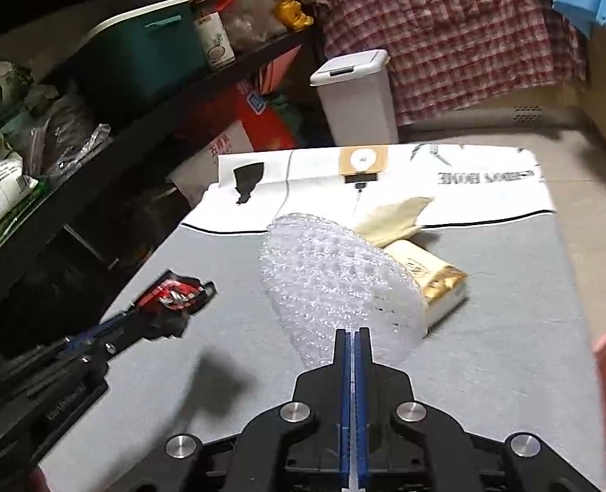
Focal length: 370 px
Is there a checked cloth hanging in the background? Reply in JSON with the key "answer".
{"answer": "yes"}
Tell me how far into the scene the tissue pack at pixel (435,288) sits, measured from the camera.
~23.9cm.
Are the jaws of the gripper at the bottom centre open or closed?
They look closed
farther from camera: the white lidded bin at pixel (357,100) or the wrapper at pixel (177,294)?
The white lidded bin.
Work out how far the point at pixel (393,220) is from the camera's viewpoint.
~30.4cm.
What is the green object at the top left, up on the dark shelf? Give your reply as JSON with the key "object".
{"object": "green storage bin with a pale lid"}
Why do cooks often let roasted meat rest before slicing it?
So it keeps its juices
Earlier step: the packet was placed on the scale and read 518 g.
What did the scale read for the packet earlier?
The scale read 518 g for the packet.
